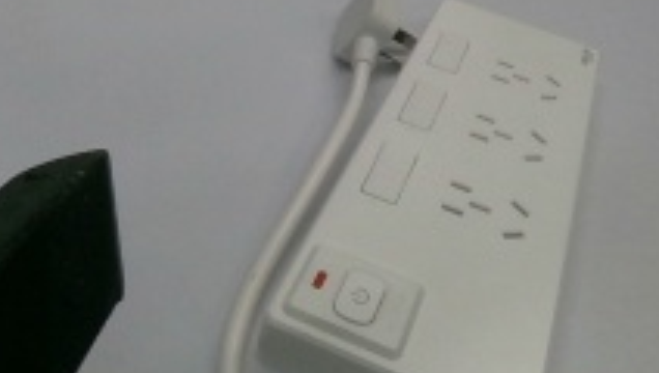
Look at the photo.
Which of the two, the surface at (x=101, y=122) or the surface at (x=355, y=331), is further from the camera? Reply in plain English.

The surface at (x=101, y=122), it's more distant.

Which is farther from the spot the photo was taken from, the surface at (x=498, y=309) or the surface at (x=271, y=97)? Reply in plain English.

Probably the surface at (x=271, y=97).

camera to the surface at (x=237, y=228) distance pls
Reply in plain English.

25.8 centimeters, roughly.

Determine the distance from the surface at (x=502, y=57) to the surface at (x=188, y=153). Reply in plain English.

Around 15.2 centimeters, point to point.

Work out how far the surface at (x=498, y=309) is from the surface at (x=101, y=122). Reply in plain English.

Estimated: 17.8 centimeters.

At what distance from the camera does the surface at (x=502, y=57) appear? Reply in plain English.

31.4 centimeters.

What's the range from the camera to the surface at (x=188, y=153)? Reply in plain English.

I'd estimate 28.1 centimeters.

